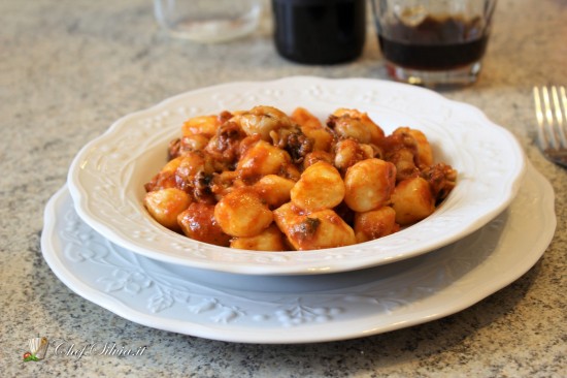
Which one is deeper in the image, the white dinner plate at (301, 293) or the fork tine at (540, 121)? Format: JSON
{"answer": "fork tine"}
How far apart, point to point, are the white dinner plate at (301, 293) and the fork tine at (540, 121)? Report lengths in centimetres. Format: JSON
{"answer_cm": 26}
